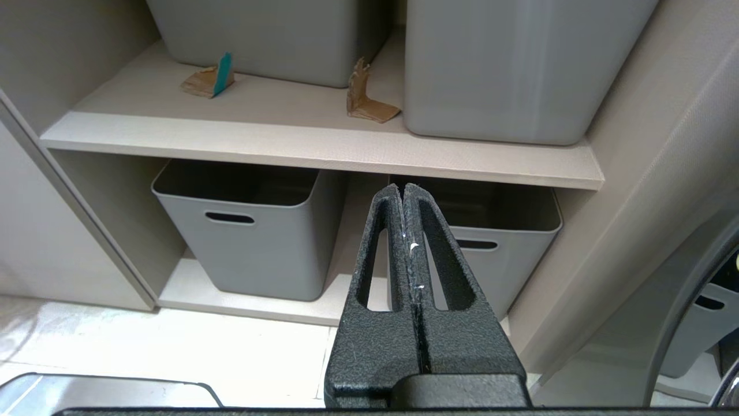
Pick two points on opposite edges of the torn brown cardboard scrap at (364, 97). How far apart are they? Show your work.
Actual size ~ 7.3 cm
Opposite edges: (350, 77), (381, 122)
Apparent size = sqrt((381 - 350)**2 + (122 - 77)**2) = 55 px
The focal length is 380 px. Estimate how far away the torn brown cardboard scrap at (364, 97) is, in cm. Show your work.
Depth = focal length * actual size / apparent size = 380 * 7.3 / 55 = 50.4 cm
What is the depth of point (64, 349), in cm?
74.0
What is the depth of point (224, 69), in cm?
54.7
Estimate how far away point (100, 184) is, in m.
0.588
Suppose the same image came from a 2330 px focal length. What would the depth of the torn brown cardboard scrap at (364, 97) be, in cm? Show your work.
Depth = focal length * actual size / apparent size = 2330 * 7.3 / 55 = 309.3 cm
